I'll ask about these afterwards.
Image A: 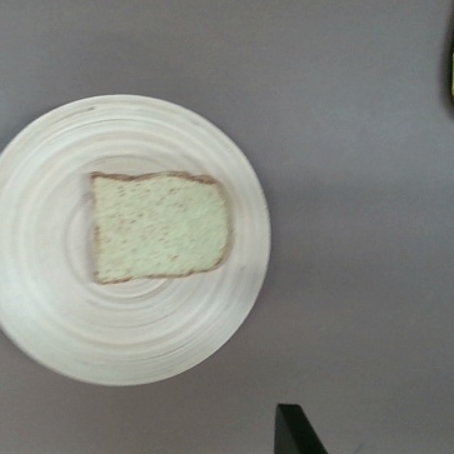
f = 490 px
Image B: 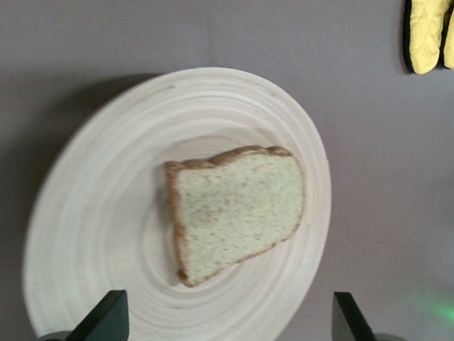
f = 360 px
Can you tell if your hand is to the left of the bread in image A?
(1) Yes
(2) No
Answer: 1
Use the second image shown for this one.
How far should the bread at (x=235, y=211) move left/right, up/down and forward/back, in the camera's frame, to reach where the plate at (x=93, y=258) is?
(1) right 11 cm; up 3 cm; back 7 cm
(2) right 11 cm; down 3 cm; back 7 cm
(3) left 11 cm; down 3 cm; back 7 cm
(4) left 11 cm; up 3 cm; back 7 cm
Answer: 3
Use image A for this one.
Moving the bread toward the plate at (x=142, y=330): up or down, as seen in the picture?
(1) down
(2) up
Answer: 1
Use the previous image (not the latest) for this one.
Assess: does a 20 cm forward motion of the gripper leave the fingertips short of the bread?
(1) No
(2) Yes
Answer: 2
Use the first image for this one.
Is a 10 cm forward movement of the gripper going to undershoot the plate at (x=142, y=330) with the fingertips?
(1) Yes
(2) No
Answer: 1
